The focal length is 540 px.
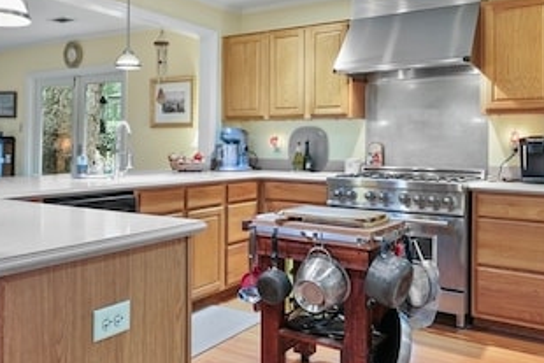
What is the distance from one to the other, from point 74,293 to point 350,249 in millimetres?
1344

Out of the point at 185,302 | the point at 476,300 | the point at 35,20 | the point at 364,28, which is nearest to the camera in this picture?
the point at 185,302

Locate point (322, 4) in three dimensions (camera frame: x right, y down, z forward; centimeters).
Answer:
(42, -154, 464)

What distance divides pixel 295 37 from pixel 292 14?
36 centimetres

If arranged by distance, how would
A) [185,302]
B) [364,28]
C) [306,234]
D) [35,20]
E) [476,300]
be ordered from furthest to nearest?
[35,20] → [364,28] → [476,300] → [306,234] → [185,302]

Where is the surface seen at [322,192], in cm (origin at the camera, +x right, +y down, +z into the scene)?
(36, 7, 405)

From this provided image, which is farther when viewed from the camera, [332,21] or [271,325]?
[332,21]

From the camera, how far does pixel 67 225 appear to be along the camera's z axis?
147 cm

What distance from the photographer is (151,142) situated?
5.61m

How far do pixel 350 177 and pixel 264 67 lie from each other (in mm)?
1454

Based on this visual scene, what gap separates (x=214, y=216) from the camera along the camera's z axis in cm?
383

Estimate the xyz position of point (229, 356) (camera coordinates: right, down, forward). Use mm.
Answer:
(-240, 937, 2939)

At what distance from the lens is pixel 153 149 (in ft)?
18.4

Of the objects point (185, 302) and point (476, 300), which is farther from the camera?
point (476, 300)

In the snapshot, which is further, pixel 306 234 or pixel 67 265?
pixel 306 234

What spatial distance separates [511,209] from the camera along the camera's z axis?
335 centimetres

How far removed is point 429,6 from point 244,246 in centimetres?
223

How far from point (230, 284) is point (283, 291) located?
5.67 ft

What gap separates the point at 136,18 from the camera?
4.06m

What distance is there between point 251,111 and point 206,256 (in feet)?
5.20

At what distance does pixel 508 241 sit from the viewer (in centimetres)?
337

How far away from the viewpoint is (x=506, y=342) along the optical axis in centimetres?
330

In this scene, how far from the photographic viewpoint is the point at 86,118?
6255mm
